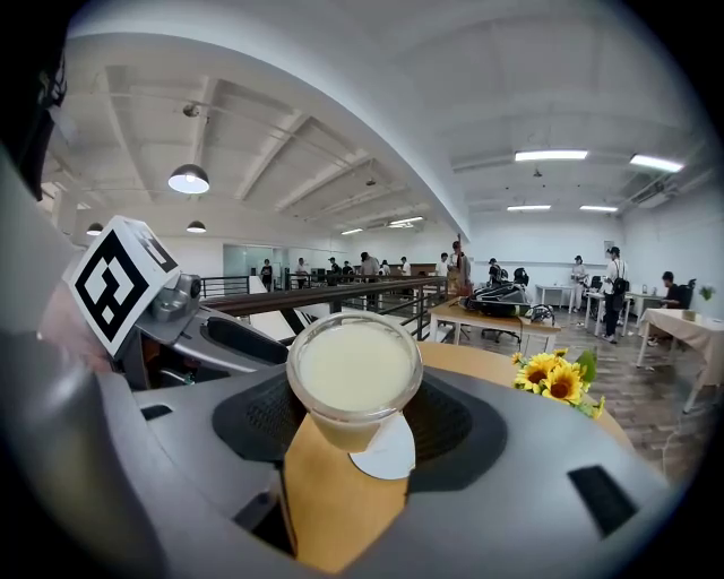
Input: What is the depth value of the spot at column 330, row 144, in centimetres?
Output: 293.6 cm
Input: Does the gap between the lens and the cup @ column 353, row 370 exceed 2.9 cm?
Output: Yes
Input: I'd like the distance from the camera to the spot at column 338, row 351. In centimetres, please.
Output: 7.2 cm
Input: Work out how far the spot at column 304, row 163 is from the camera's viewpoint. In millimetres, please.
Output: 3530 mm
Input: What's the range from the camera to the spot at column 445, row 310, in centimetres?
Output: 141.3 cm
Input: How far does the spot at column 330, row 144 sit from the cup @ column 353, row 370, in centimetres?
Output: 413.7 cm
